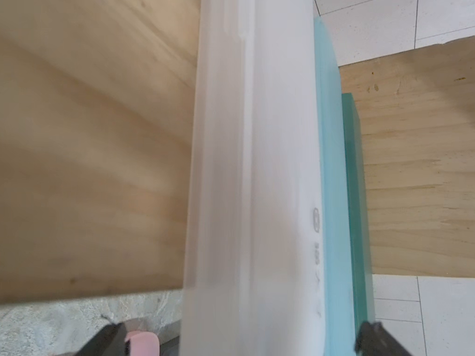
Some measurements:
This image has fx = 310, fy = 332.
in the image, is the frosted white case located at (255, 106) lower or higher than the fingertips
higher
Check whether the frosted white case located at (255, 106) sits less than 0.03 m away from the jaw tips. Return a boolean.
false
